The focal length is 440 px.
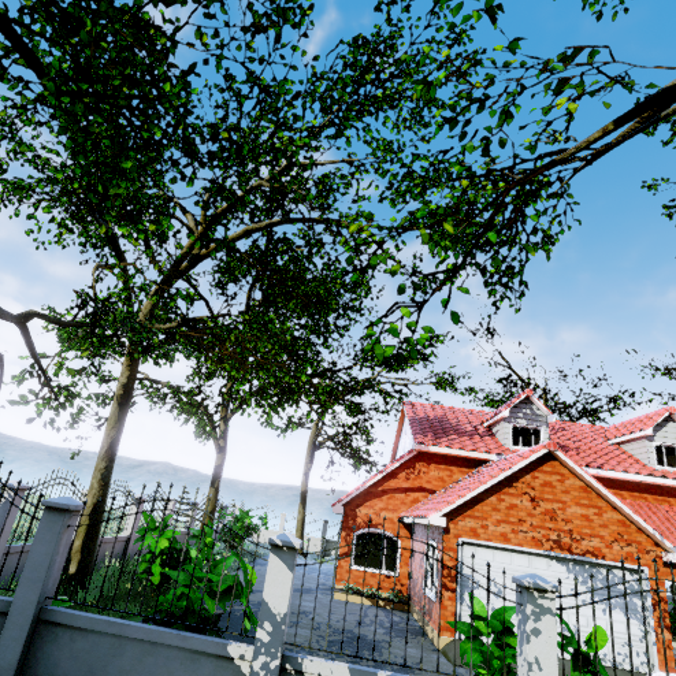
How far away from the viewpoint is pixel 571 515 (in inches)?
517

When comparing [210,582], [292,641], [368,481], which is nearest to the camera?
[210,582]

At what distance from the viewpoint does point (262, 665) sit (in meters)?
5.26

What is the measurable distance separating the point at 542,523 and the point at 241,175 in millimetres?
13179

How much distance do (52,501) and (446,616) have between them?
10.8 meters

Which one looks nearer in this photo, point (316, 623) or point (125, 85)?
point (125, 85)

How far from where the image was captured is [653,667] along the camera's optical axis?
38.8 ft

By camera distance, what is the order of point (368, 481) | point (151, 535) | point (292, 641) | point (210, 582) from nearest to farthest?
point (210, 582), point (292, 641), point (151, 535), point (368, 481)

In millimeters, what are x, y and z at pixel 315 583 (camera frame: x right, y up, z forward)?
(-1091, -11077, 19400)

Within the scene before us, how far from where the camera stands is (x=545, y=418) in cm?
2025

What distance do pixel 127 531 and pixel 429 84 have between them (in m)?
16.4

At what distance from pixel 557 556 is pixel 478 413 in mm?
11912

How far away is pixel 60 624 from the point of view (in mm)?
5492

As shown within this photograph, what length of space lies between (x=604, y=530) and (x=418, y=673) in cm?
704

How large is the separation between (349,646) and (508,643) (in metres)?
5.28

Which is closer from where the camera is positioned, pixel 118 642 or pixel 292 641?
pixel 118 642

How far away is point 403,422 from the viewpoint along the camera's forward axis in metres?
26.4

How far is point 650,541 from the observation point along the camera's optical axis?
12.9 m

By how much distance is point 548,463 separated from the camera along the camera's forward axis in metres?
13.7

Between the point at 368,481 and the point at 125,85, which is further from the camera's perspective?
the point at 368,481

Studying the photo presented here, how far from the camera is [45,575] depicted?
18.4 feet

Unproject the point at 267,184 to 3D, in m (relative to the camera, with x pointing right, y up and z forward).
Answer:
(-2.13, 4.50, 12.88)

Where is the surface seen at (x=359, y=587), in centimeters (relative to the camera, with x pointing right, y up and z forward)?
(76, -986, 1709)
